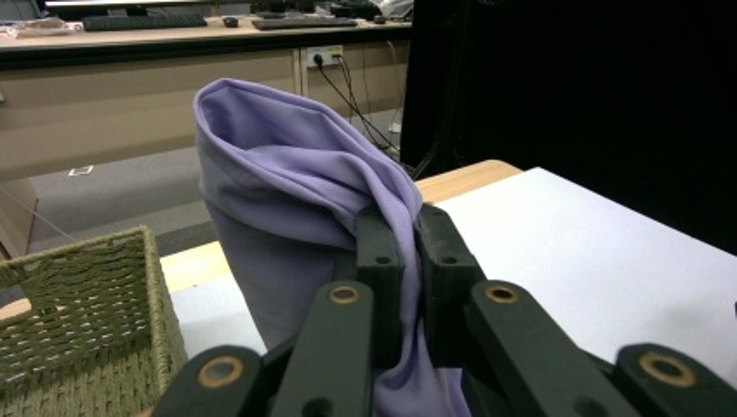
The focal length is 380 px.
nearer the camera, the cloth at <287, 200> or the surface at <532, 148>:
The cloth at <287, 200>.
farther item, the surface at <32, 119> vs the basket at <79, 322>:
The surface at <32, 119>.
camera-nearest of the surface at <418, 261> and the surface at <348, 179>:
The surface at <418, 261>.
